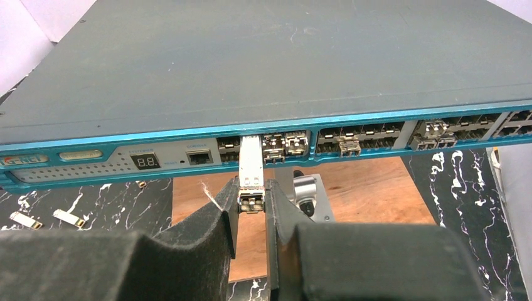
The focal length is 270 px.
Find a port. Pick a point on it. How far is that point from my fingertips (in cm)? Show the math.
Where the fingertips would meet: at (252, 185), depth ~ 14.9 cm
Port: at (200, 157), depth ~ 18.3 cm
Ahead = object depth - fingertip depth = 18.3 - 14.9 = 3.4 cm
Right of the fingertips ~ -3.7 cm
Down from the fingertips ~ -1.5 cm
Total distance = sqrt(ahead**2 + right**2 + down**2) = sqrt(3.4**2 + (-3.7)**2 + (-1.5)**2) = 5.2 cm
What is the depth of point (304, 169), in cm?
52.1
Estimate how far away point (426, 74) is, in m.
0.197
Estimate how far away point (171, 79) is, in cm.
20.2
